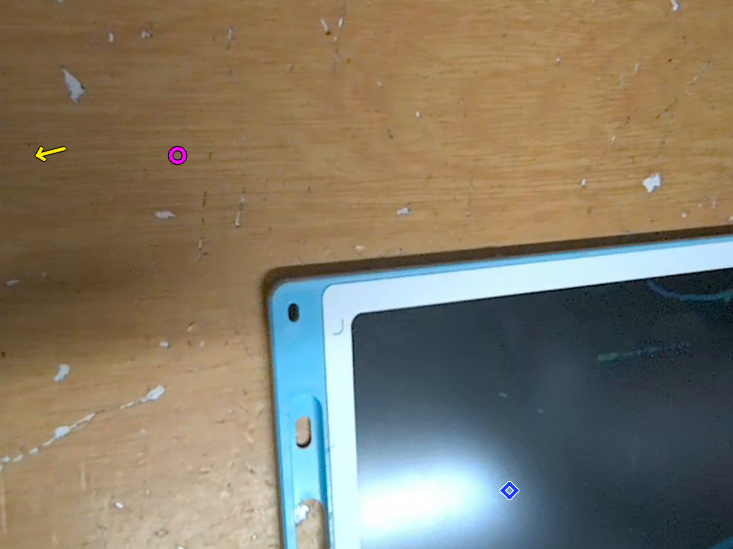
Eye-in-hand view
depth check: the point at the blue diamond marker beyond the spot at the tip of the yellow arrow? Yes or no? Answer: yes
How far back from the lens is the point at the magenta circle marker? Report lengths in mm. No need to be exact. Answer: approximately 151 millimetres
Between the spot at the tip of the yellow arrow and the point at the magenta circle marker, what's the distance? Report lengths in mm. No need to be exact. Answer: approximately 36 millimetres
